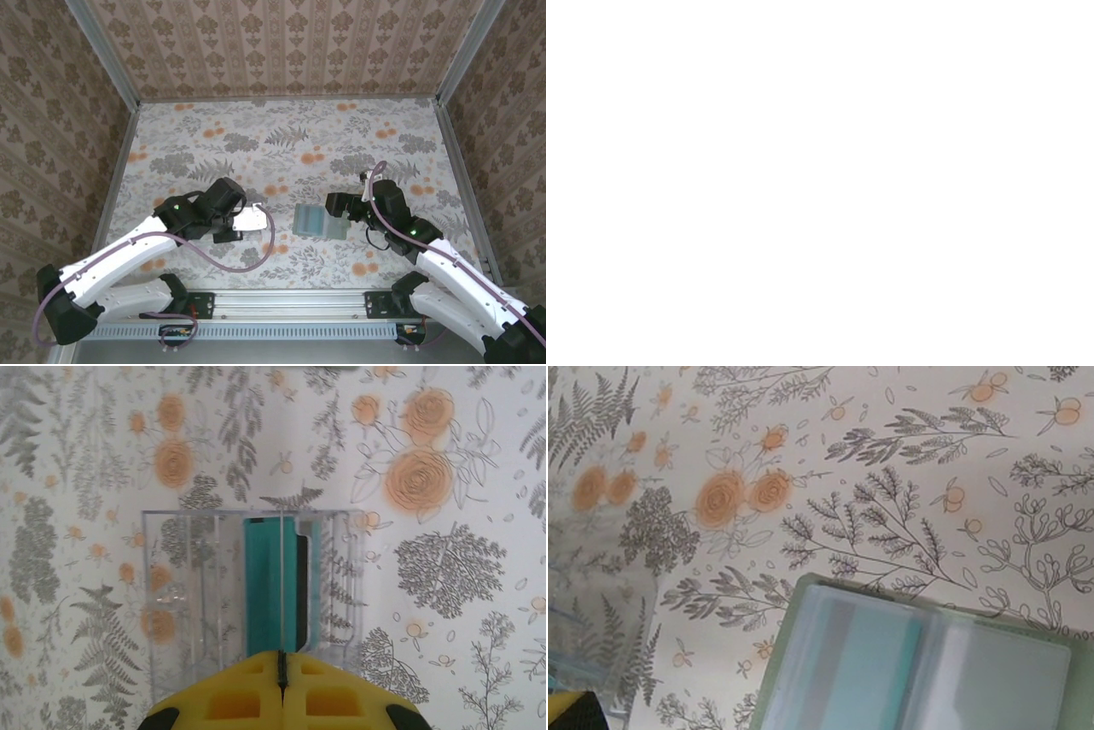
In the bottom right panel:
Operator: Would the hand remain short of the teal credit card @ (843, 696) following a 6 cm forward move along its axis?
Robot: Yes.
